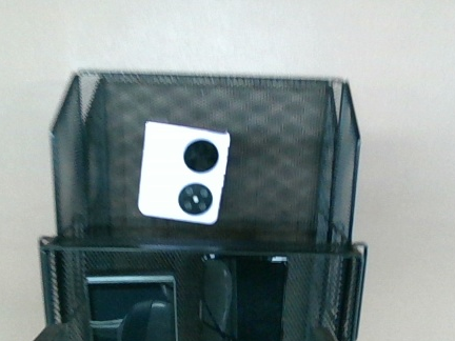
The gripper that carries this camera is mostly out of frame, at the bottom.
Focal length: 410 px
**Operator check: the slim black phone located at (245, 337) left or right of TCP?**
Right.

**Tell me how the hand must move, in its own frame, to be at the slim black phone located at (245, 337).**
Right by 1.4 inches; down by 3.7 inches; forward by 7.1 inches.

